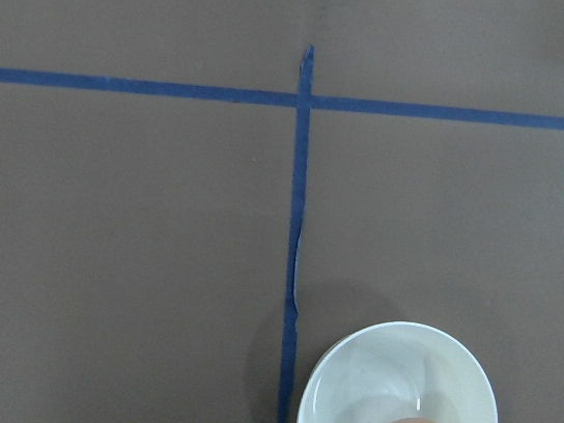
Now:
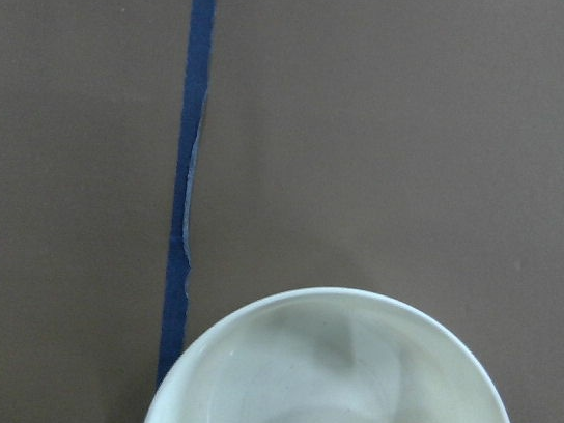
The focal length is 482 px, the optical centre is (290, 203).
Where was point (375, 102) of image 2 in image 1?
[402, 209]
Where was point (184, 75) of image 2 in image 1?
[290, 196]
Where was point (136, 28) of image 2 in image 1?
[261, 169]
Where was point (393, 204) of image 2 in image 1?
[415, 270]
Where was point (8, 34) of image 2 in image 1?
[184, 174]
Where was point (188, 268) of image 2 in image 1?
[296, 313]
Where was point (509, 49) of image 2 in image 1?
[476, 175]
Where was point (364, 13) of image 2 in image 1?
[393, 157]
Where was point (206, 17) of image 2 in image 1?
[303, 161]
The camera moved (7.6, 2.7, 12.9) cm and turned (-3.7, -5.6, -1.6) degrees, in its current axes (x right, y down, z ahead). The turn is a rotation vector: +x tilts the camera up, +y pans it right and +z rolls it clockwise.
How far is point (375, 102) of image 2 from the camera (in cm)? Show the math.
Same point in image 1: (402, 209)
Lens distortion: small
With the camera's turn undone = (402, 209) rotated by (3.7, 5.6, 1.6) degrees = (453, 181)
Shift in y = 181 − 102 = 79 px
Pixels from centre = 181 − 203 = -22 px
Depth = (focal length × move down − pixels from centre × move ahead) ÷ shift = (482 × 2.7 − (-22) × 12.9) ÷ 79 = (1301.4 − (-283.8)) ÷ 79 = 1585.2 ÷ 79 = 20.1 cm
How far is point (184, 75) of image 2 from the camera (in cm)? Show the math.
Same point in image 1: (290, 196)
Lens distortion: small
With the camera's turn undone = (290, 196) rotated by (3.7, 5.6, 1.6) degrees = (338, 165)
Shift in x = 338 − 184 = 154 px
Pixels from centre = 338 − 290 = 48 px
Depth = (focal length × move right − pixels from centre × move ahead) ÷ shift = (482 × 7.6 − 48 × 12.9) ÷ 154 = (3663.2 − 619.2) ÷ 154 = 3044 ÷ 154 = 19.8 cm
